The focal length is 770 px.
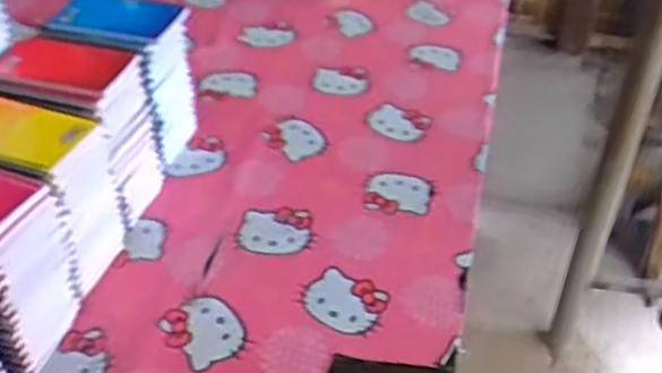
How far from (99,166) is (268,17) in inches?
23.82

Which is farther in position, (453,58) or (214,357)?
(453,58)

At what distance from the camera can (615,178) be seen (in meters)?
1.90

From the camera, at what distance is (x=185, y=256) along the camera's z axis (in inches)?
32.61

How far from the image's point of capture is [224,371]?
714 mm

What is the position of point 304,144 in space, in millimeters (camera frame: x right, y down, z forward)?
(-34, -54, 998)

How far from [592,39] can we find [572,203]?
1.783ft

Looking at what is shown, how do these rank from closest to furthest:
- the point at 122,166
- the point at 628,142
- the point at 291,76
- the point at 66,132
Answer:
the point at 66,132 < the point at 122,166 < the point at 291,76 < the point at 628,142

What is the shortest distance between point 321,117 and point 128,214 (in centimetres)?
30.2

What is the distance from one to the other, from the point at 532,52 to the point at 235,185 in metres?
1.50

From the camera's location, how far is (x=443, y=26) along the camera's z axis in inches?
53.00

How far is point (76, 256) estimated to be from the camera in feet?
2.41

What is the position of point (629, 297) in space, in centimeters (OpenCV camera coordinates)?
(76.8, 28.5, 197.2)

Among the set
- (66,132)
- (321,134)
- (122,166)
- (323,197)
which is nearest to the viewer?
(66,132)

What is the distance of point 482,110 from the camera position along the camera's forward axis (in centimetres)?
106.3

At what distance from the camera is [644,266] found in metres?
2.58

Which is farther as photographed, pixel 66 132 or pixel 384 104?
pixel 384 104

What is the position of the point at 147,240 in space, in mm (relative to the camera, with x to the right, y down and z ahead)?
(-200, 59, 841)

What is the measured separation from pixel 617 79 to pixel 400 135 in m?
1.48

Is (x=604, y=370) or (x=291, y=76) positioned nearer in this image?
(x=291, y=76)

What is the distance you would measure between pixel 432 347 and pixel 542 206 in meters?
1.84

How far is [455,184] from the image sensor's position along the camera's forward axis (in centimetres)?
95.8

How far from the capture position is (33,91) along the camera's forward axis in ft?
2.50
